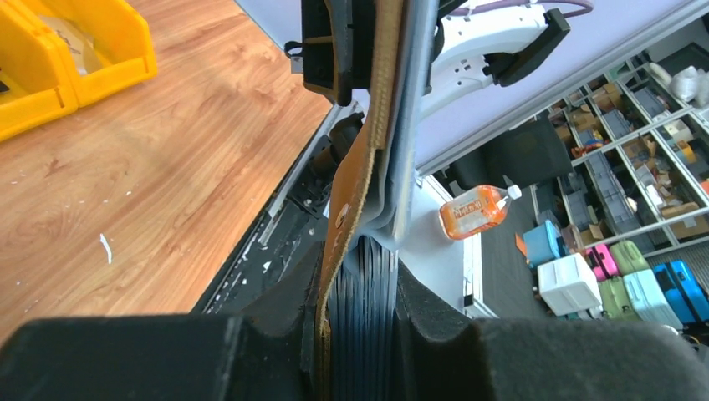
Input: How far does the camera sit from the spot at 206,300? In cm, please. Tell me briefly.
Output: In this image, the depth of the spot at 206,300 is roughly 42.6 cm.
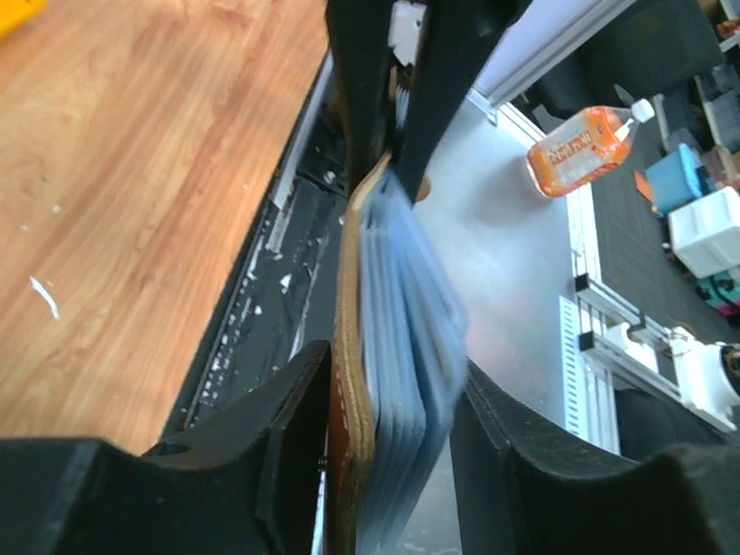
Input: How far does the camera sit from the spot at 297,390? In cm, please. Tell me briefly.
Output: In this image, the depth of the spot at 297,390 is roughly 10.0 cm.
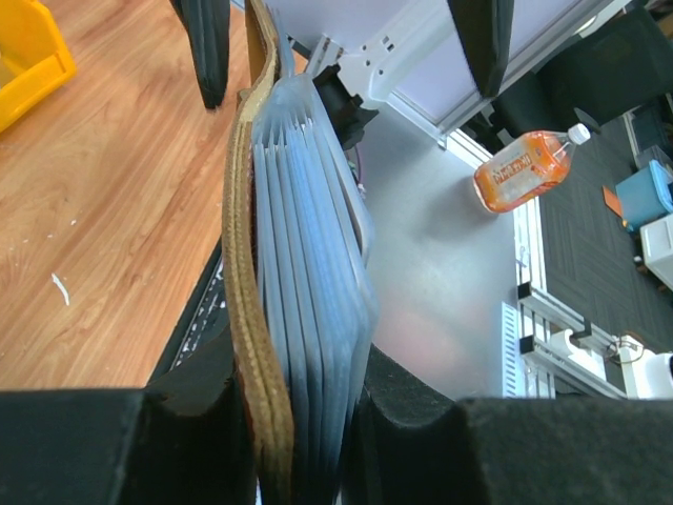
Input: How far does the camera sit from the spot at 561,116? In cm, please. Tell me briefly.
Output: In this image, the depth of the spot at 561,116 is roughly 238.2 cm.
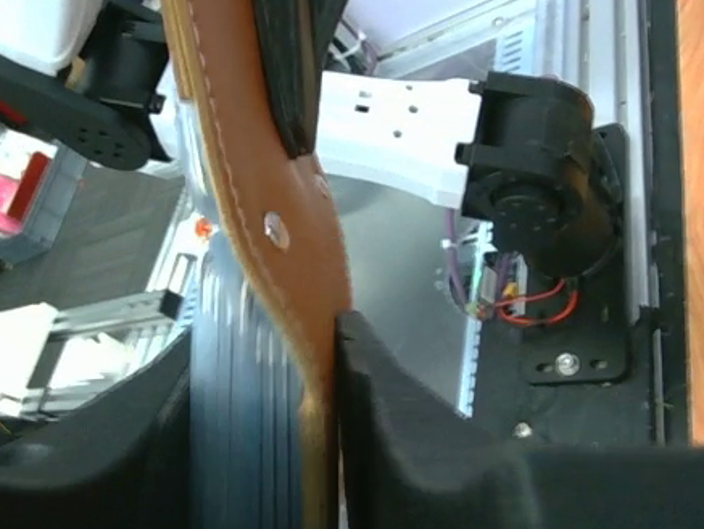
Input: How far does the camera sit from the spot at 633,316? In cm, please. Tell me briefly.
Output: In this image, the depth of the spot at 633,316 is roughly 44.5 cm.
